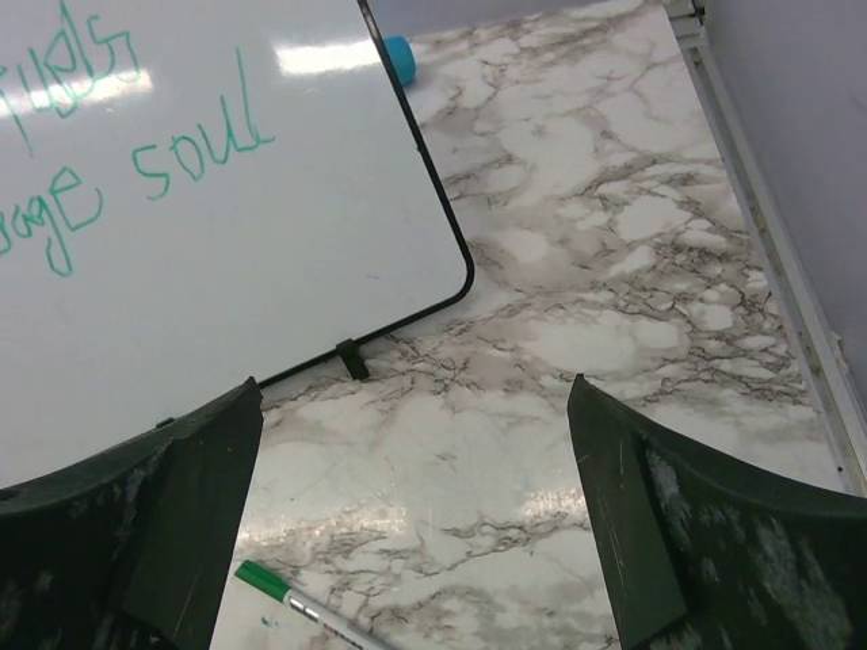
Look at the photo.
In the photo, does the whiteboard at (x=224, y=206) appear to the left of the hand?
yes
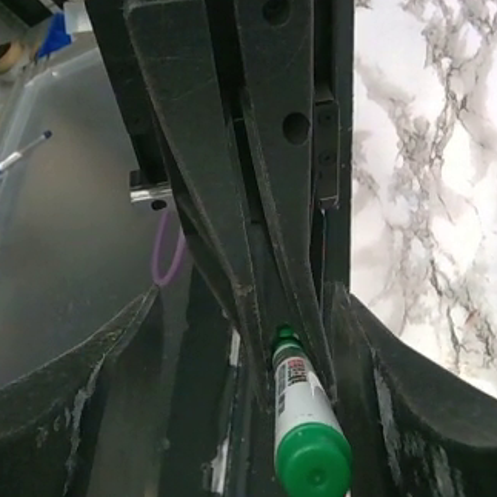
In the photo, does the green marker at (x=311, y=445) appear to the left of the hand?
no
